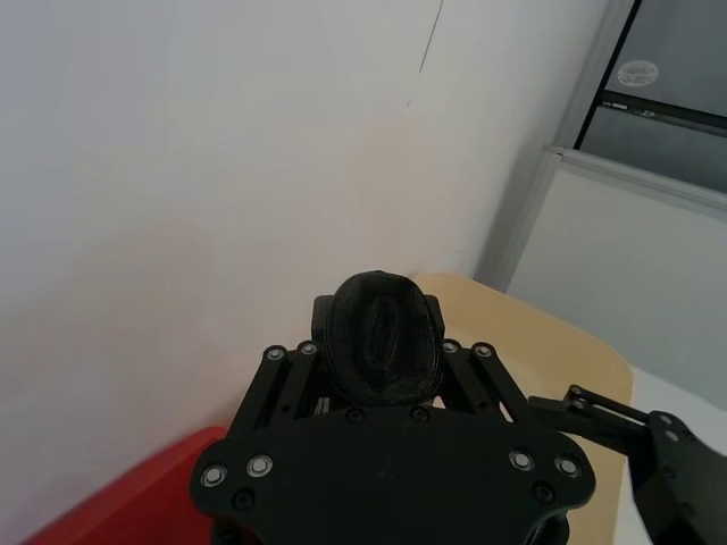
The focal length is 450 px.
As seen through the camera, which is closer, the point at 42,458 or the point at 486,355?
the point at 486,355

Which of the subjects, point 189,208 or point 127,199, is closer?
point 127,199

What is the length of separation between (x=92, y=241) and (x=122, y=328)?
5.5 centimetres

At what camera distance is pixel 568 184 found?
2.292ft

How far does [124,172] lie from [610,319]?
750mm

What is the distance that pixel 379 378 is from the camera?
0.480 feet

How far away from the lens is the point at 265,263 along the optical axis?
312 mm

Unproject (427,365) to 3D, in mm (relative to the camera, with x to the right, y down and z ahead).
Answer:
(22, 30, 149)

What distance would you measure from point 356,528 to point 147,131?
0.180 m

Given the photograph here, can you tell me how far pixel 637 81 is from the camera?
0.844m

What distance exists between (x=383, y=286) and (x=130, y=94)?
0.129 m

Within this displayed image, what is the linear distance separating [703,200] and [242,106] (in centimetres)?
67.2

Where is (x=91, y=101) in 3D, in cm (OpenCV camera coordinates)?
(-10.4, -6.6, 16.9)

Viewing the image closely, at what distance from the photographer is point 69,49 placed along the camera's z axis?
156 mm

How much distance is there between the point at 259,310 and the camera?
0.330 meters

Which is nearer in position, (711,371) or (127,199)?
(127,199)

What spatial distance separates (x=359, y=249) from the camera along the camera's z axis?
0.421m

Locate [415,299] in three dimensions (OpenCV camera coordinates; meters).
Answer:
(0.019, 0.009, 0.163)

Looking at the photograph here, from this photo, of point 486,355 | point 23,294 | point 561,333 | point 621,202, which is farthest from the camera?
point 621,202

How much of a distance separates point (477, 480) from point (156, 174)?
0.616ft

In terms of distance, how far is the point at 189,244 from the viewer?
24.3 cm

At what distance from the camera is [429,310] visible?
162 mm

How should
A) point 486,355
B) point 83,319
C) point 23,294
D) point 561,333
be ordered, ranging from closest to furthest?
1. point 486,355
2. point 23,294
3. point 83,319
4. point 561,333
